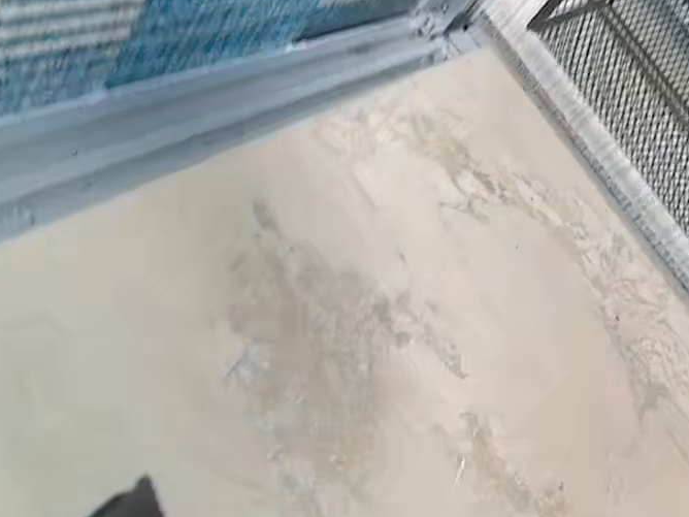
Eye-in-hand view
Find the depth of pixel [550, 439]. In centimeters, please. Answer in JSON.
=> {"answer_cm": 37.5}
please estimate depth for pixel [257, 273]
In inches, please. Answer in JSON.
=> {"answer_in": 13.4}
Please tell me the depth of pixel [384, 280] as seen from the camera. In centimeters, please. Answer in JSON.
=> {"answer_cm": 37.3}
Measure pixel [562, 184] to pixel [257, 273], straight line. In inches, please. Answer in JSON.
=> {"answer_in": 10.1}
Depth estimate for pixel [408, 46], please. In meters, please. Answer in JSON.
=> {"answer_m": 0.502}
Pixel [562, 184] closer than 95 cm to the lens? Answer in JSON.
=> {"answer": true}
